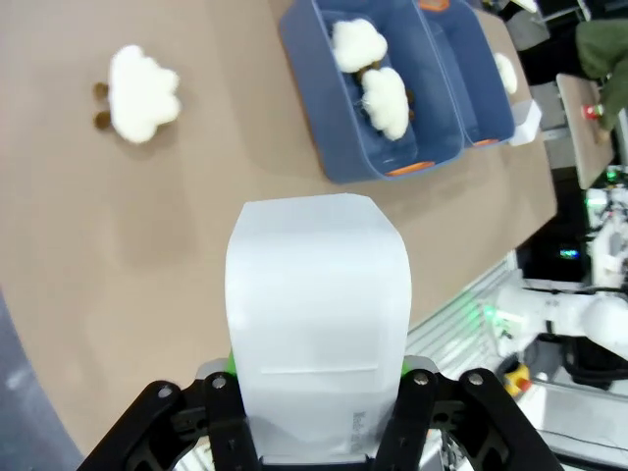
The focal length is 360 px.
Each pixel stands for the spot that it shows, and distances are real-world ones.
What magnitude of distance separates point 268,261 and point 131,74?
1.052 ft

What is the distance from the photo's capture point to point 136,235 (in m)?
0.340

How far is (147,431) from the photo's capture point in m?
0.087

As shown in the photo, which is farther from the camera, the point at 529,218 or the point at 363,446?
the point at 529,218

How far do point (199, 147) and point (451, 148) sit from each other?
0.344 meters

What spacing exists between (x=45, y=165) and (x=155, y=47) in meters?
0.181

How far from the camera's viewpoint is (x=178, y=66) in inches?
14.06

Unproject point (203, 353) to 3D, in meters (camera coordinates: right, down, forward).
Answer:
(-0.124, 0.127, 0.375)

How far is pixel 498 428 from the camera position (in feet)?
0.275

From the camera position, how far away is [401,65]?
1.644 ft

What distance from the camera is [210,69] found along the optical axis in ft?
1.239

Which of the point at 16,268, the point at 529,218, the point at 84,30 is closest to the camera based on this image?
the point at 16,268

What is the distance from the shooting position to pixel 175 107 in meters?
0.328

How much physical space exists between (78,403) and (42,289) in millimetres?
129

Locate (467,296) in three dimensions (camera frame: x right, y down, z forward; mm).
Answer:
(399, 144, 853)

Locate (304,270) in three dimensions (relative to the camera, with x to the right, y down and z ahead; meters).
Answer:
(-0.002, 0.007, 0.087)

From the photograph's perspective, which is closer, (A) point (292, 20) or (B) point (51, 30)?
(B) point (51, 30)

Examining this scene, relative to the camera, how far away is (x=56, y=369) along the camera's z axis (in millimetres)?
288

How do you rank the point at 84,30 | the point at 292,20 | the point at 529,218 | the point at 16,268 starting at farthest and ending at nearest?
the point at 529,218, the point at 292,20, the point at 84,30, the point at 16,268

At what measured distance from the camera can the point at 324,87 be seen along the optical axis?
38.7cm

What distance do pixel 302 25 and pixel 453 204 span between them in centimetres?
39.7

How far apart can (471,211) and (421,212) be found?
0.483 ft

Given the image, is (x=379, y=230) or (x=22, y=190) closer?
(x=379, y=230)
